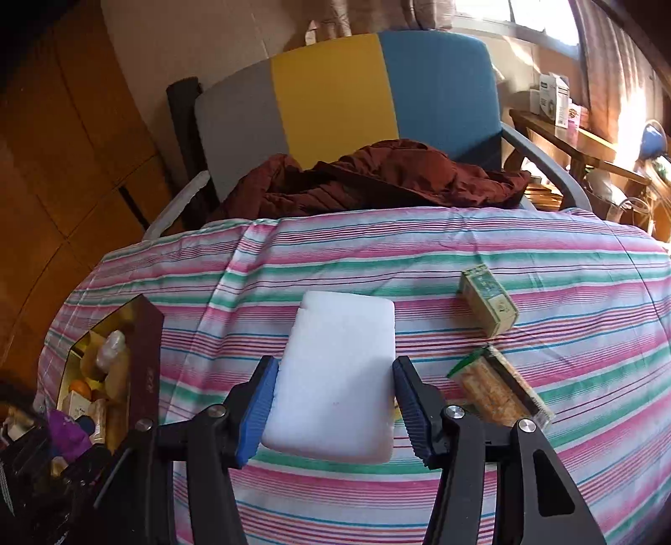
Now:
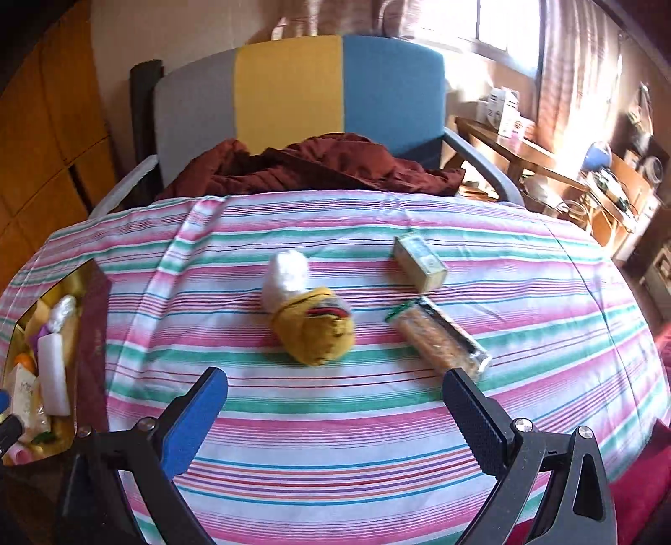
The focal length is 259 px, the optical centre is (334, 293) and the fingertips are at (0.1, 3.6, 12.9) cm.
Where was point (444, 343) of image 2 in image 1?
[508, 404]
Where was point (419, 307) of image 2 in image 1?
[484, 360]
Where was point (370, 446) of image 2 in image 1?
[414, 508]
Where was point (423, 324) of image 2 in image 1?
[487, 382]
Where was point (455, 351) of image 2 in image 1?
[518, 413]
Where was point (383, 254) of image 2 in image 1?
[449, 289]
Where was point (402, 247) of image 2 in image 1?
[469, 284]
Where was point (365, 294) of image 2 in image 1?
[429, 341]
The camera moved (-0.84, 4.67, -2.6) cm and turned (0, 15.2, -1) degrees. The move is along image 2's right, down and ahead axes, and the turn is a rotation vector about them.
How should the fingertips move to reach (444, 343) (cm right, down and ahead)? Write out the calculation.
Match in image 1: (508, 404)
Lens distortion: too large to triangulate
Depth by eye ≈ 21.9 cm
Right of the camera ≈ 10.2 cm
Down from the camera ≈ 4.5 cm
Offset = (right, down, depth) - fingertips = (10.2, 4.5, 21.9) - (0.1, 3.6, 12.9) = (10.1, 0.9, 9.0) cm
Between the fingers? no
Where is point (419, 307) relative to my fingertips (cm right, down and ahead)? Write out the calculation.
Match in image 1: (484, 360)
Lens distortion: too large to triangulate
Depth by eye ≈ 24.4 cm
Right of the camera ≈ 8.3 cm
Down from the camera ≈ 1.3 cm
Offset = (right, down, depth) - fingertips = (8.3, 1.3, 24.4) - (0.1, 3.6, 12.9) = (8.2, -2.3, 11.5) cm
Between the fingers? no
